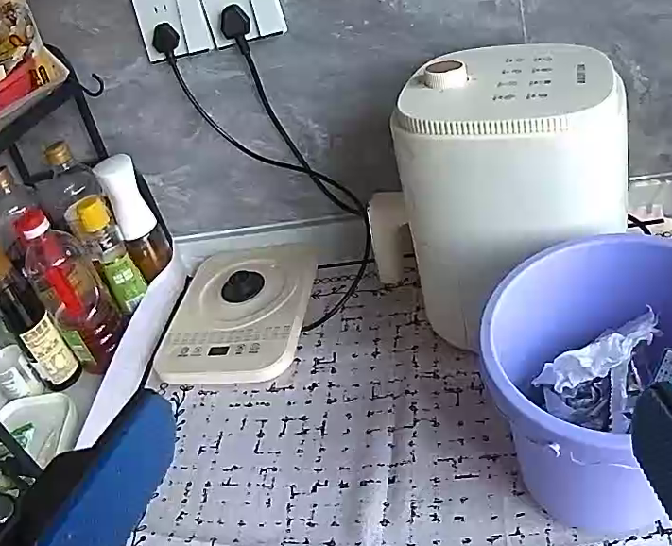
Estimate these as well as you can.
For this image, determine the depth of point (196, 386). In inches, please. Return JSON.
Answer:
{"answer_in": 25.2}
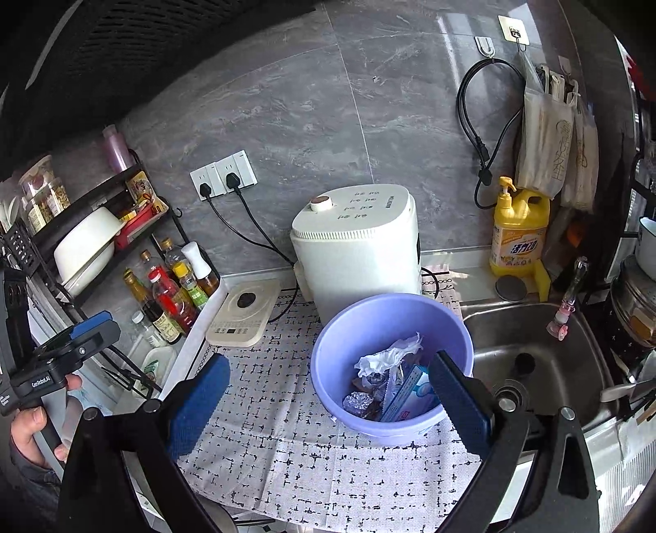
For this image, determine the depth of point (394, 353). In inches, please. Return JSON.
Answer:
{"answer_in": 12.7}
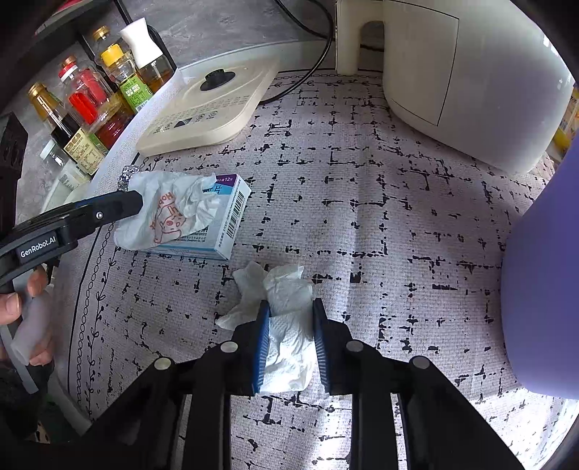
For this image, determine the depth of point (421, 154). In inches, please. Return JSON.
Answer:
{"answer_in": 6.5}
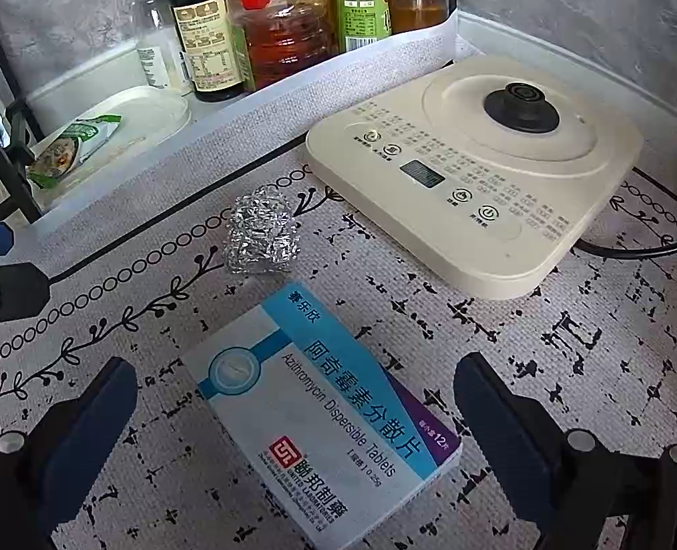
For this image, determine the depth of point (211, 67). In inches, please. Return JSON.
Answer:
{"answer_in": 12.5}
